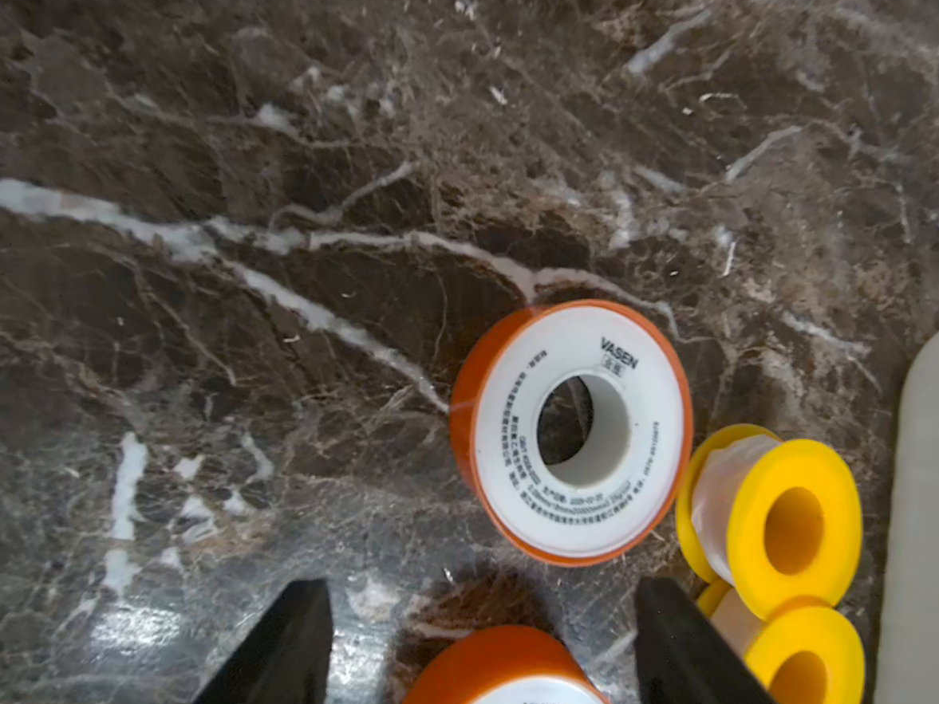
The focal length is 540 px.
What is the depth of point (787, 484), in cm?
17.9
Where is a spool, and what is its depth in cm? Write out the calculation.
Location: (583, 508)
Edges: (550, 307), (595, 563)
Size in pixels = √((595 - 550)² + (563 - 307)²) = 260 px
Real size ≈ 7.2 cm
Depth = focal length · real size / size in pixels = 540 · 7.2 / 260 = 15.0 cm
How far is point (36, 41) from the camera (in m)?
0.137
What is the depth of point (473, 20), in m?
0.172
